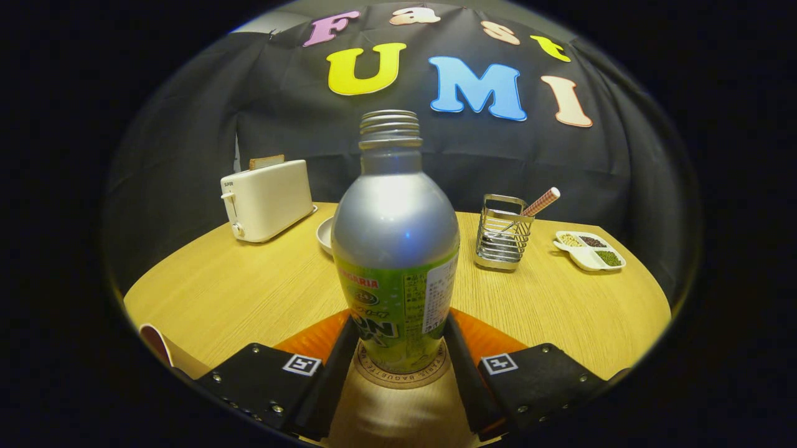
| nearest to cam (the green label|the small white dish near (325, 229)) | The green label. |
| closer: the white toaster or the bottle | The bottle. |
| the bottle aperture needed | 54 millimetres. |
